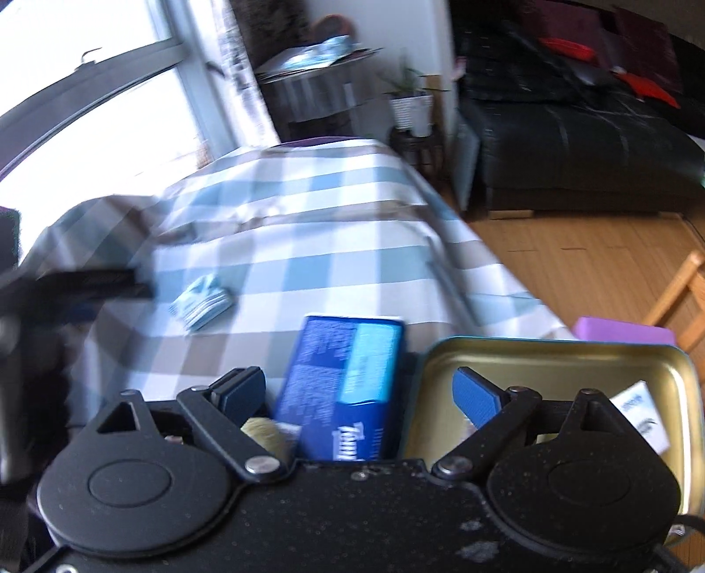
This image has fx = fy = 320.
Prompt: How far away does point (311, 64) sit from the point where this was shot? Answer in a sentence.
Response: The camera is separated from point (311, 64) by 0.681 metres.

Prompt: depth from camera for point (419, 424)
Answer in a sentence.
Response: The depth at point (419, 424) is 0.269 metres.

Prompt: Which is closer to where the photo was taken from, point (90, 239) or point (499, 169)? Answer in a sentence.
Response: From the camera's viewpoint, the closer of point (90, 239) and point (499, 169) is point (90, 239).

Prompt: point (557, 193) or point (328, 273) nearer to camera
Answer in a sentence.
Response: Between point (557, 193) and point (328, 273), the one closer to the camera is point (328, 273).

